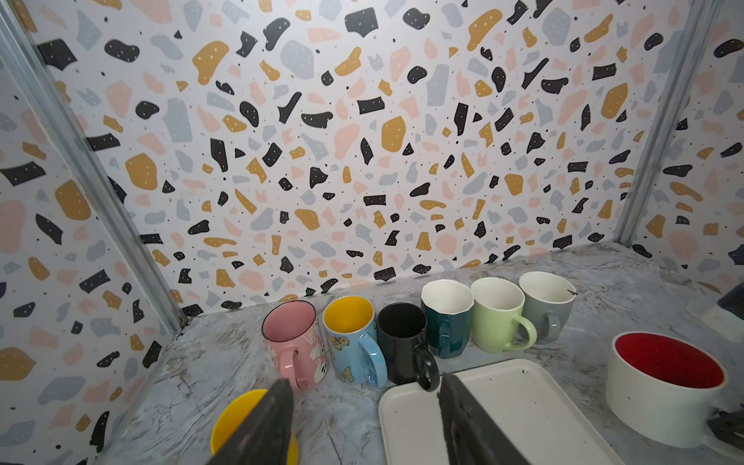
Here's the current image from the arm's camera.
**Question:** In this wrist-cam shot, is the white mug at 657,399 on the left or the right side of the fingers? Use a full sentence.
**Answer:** Compared with the jaws, the white mug at 657,399 is off to the right.

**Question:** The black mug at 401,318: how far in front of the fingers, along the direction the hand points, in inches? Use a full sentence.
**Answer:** Moving straight along its axis, the tool tip reaches the level of the black mug at 401,318 after 11.4 inches.

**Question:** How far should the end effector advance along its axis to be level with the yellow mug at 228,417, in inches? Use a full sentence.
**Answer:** For the fingertips to be even with the yellow mug at 228,417, the arm must advance 5.5 inches.

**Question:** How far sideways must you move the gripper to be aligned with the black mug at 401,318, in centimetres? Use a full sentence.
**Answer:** The side offset from the fingertips to the black mug at 401,318 works out to 6.4 centimetres right.

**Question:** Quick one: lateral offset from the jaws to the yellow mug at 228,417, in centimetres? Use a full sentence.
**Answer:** With respect to the gripper tips, the lateral displacement of the yellow mug at 228,417 is 17.0 centimetres left.

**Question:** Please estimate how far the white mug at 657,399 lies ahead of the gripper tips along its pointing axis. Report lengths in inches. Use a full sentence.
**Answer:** The white mug at 657,399 lies ahead of the gripper tips, along the gripper axis, by 4.2 inches.

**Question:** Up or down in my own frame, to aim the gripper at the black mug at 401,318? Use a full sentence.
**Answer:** For pointing at the black mug at 401,318, the required vertical shift in the gripper frame is down.

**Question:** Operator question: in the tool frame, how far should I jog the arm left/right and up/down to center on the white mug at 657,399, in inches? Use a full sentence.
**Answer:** Aligning the claw with the white mug at 657,399 in the tool frame takes 11.8 inches right and 6.5 inches down.

